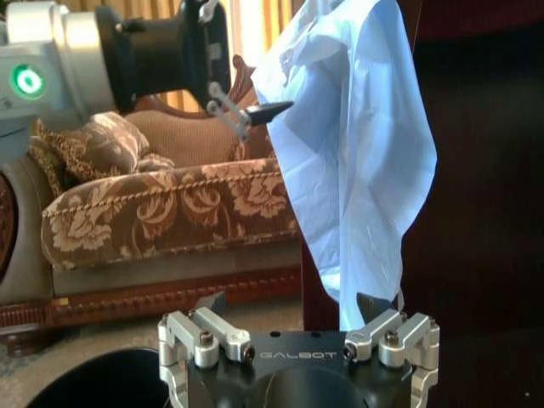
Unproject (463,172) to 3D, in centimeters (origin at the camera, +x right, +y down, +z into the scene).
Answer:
(50.2, -7.3, 73.0)

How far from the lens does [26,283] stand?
974mm

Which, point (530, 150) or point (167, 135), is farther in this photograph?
point (167, 135)

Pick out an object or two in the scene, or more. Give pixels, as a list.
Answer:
- garbage bag (357, 153)

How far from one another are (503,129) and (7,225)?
5.088ft

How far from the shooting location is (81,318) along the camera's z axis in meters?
1.011

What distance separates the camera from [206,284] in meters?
1.056

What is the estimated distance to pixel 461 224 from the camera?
742 millimetres

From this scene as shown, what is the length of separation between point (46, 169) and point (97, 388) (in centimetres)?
78.3

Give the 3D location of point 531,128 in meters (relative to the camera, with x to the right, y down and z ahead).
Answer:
(0.680, -0.159, 0.728)

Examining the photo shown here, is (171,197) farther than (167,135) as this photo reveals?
No

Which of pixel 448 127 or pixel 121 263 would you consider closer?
pixel 448 127

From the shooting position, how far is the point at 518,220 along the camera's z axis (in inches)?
29.57

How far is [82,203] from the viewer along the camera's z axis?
0.923m

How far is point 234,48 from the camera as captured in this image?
238.2cm

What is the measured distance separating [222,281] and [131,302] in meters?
0.340

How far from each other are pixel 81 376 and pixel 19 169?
769 millimetres

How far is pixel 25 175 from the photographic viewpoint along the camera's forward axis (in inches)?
37.38
